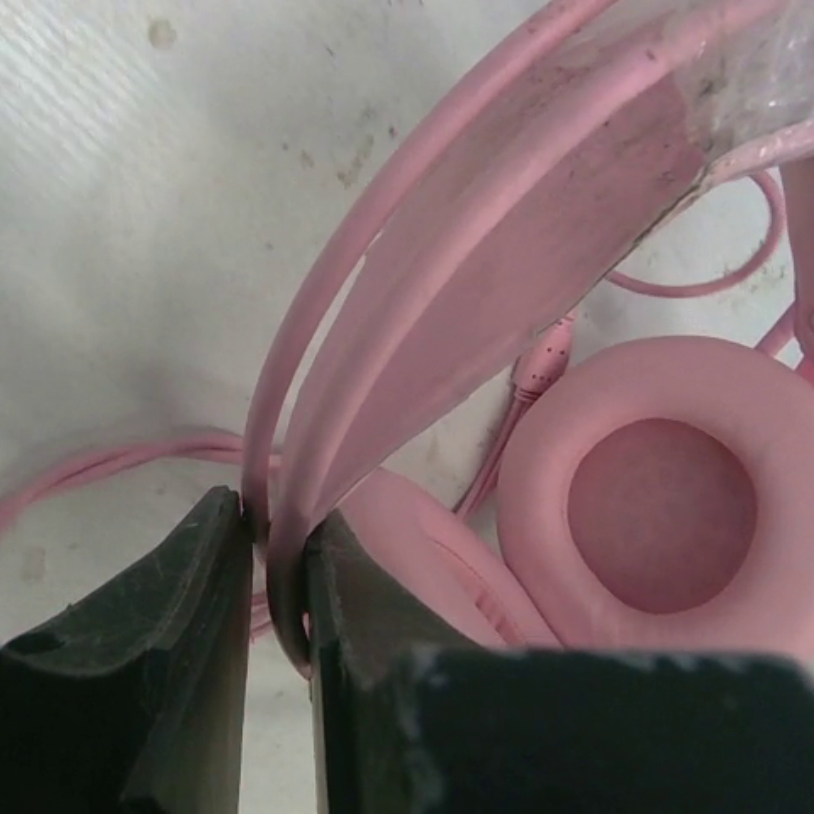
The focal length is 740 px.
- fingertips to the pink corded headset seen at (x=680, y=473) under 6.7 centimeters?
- no
